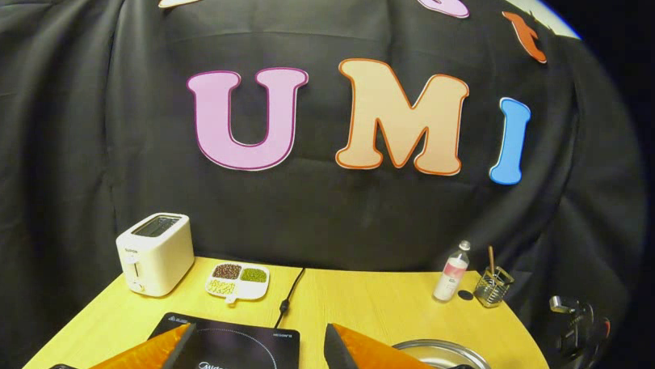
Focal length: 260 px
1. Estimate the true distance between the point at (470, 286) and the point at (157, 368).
It's about 85.4 cm.
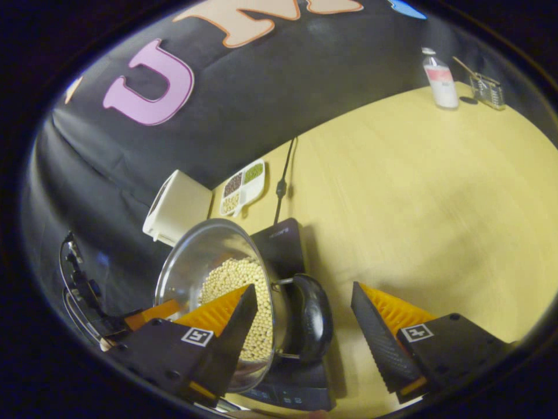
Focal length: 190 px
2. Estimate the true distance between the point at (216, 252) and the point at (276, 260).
It's about 11.3 cm.
